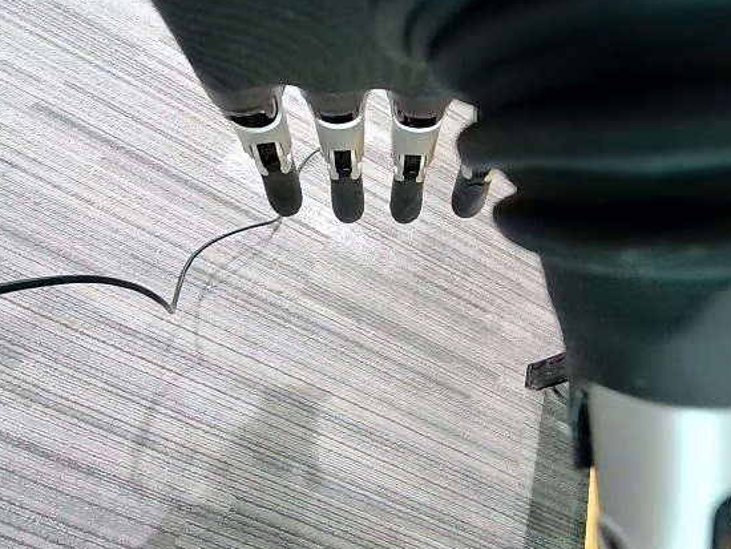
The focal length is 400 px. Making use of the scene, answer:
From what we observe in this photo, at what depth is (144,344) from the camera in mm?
572

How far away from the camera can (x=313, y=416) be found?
23.60 inches

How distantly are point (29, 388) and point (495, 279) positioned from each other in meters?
0.764

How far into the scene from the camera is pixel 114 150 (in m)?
0.684

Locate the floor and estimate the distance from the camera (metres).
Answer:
(149, 388), 0.550 metres

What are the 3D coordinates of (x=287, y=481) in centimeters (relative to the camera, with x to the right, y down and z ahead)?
(-10.5, 28.3, 55.3)

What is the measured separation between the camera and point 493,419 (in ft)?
2.261

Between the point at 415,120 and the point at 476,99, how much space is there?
6.9 cm

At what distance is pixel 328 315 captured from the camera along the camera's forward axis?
26.67 inches

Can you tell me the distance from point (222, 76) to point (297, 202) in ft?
0.277

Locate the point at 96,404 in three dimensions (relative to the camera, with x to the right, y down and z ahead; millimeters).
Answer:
(-338, 164, 525)

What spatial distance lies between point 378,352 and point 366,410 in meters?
0.095

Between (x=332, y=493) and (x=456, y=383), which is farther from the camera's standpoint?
(x=456, y=383)

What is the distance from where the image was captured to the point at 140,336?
1.886 ft

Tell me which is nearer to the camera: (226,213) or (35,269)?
(35,269)

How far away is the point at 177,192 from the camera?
687 millimetres

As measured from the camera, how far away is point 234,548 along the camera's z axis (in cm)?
50.5

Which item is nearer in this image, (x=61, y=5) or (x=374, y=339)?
(x=374, y=339)
